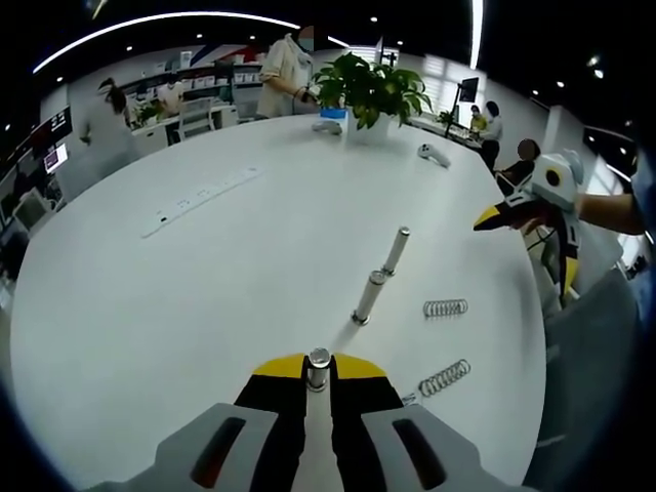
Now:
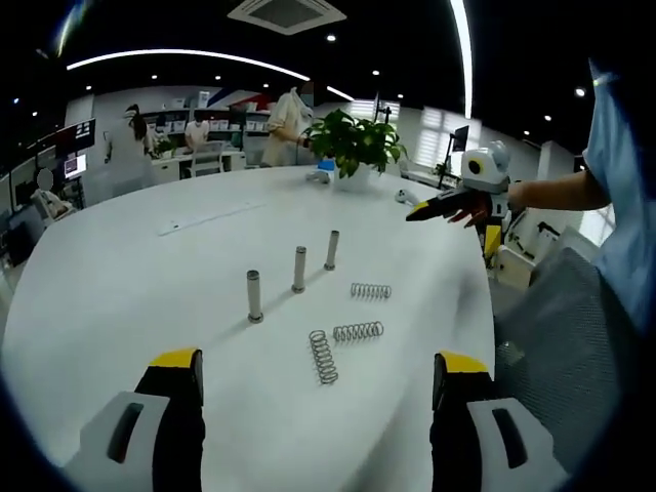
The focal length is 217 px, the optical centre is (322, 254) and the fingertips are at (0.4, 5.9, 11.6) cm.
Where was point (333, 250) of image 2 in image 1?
[398, 253]
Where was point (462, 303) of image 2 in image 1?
[525, 311]
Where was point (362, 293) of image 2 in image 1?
[437, 313]
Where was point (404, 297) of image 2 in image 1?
[479, 310]
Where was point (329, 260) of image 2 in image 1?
[390, 264]
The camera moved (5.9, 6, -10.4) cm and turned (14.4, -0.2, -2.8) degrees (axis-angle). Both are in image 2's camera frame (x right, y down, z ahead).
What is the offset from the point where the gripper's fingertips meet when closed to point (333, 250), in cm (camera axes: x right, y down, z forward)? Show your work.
In image 1: (398, 253)
Lens distortion: small
Without the rotation = (398, 253) rotated by (-14.4, 0.2, 2.8) degrees = (400, 313)
Parallax in x = 400 - 333 = 67 px
Pixels from centre = 400 - 322 = 78 px
Depth = (focal length * move right - pixels from centre * move ahead) / parallax = (217 * 5.9 - 78 * (-10.4)) / 67 = (1280.3 - (-811.2)) / 67 = 2091.5 / 67 = 31.2 cm
Right of the camera = (x - centre x) * depth / focal length = (333 - 322) * 31.2 / 217 = 1.6 cm
Down from the camera = (y - centre y) * depth / focal length = (250 - 254) * 31.2 / 217 = -0.6 cm
From the fingertips = (right, down, depth) - fingertips = (1.6, -0.6, 31.2) - (0.4, 5.9, 11.6) = (1.2, -6.5, 19.6) cm
If I closed now, would that point be between the fingertips? no
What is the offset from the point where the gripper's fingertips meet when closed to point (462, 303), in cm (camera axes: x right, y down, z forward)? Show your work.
In image 1: (525, 311)
Lens distortion: too large to triangulate
Estimated depth ~ 27.5 cm
Right of the camera ~ 21.4 cm
Down from the camera ~ 7.5 cm
From the fingertips = (right, down, depth) - fingertips = (21.4, 7.5, 27.5) - (0.4, 5.9, 11.6) = (21.0, 1.6, 15.9) cm
If I closed now, would that point be between the fingertips? no
